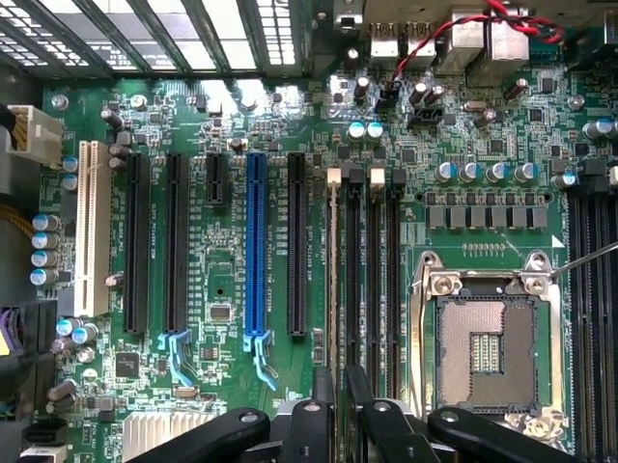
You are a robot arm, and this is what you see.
> Can you tell how far the spot at (502, 417) is from the camera? Round it. Tell me briefly.
19 centimeters.
> What depth would a depth sensor at the camera report for the spot at (174, 46)? Round it. Tell me briefly.
About 17 centimeters from the camera.
> The spot at (443, 242) — depth? Round it. Tell me briefly.
Depth: 19 centimeters.
